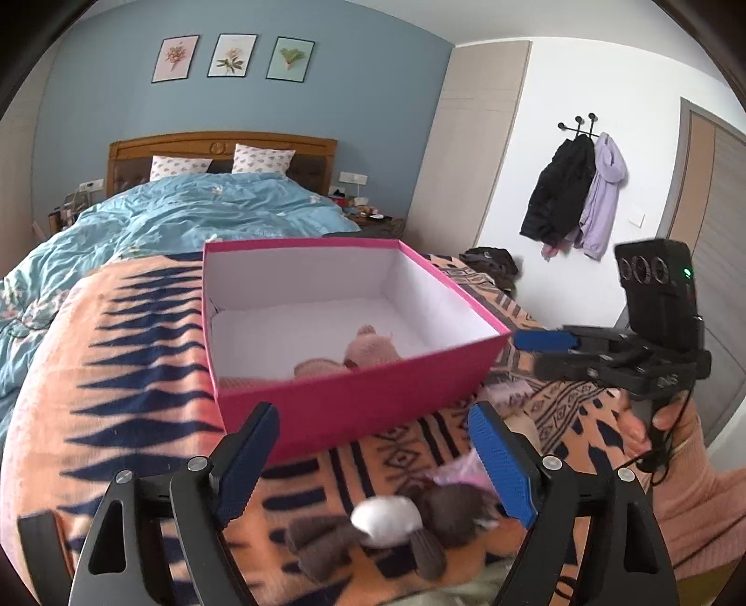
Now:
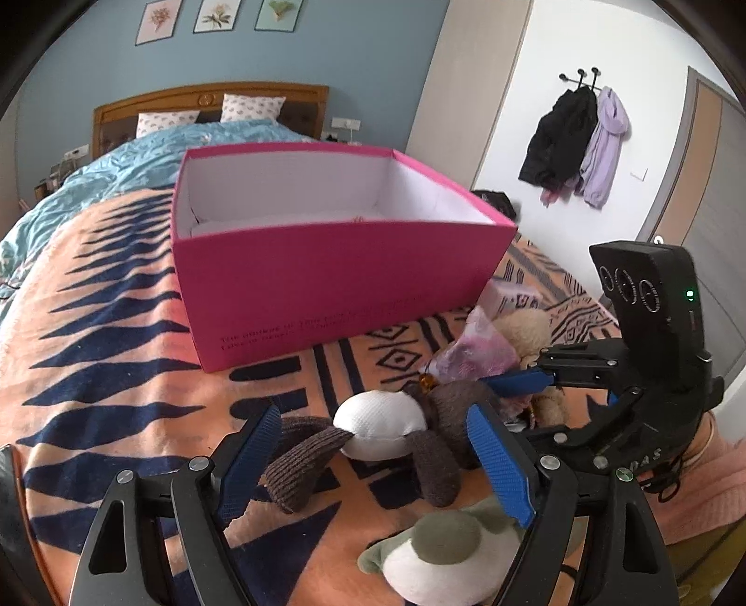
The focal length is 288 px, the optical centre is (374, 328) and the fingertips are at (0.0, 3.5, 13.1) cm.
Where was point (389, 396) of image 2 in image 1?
[394, 501]
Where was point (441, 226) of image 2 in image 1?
[440, 352]
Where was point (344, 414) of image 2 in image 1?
[360, 518]
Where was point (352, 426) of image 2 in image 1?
[367, 528]
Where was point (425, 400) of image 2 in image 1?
[423, 505]
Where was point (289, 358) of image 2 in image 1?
[309, 459]
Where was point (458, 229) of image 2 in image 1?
[455, 351]
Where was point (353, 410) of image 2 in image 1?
[366, 515]
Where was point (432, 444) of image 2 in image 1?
[427, 539]
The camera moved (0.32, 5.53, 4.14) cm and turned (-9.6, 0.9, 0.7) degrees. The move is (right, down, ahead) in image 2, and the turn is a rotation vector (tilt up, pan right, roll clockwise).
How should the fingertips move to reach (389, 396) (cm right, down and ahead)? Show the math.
In image 1: (394, 501)
Lens distortion: too large to triangulate
Estimated depth ≈ 15.3 cm
Right of the camera = (x - centre x) * depth / focal length = (389 - 374) * 15.3 / 288 = 0.8 cm
Down from the camera = (y - centre y) * depth / focal length = (396 - 328) * 15.3 / 288 = 3.6 cm
From the fingertips = (right, down, depth) - fingertips = (0.8, 3.6, 15.3) - (0.0, 3.5, 13.1) = (0.8, 0.1, 2.2) cm
Between the fingers? no
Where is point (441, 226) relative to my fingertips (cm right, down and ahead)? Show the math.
In image 1: (440, 352)
Lens distortion: too large to triangulate
Estimated depth ≈ 19.4 cm
Right of the camera ≈ 4.8 cm
Down from the camera ≈ -7.4 cm
From the fingertips = (right, down, depth) - fingertips = (4.8, -7.4, 19.4) - (0.0, 3.5, 13.1) = (4.8, -10.9, 6.3) cm
Between the fingers? no
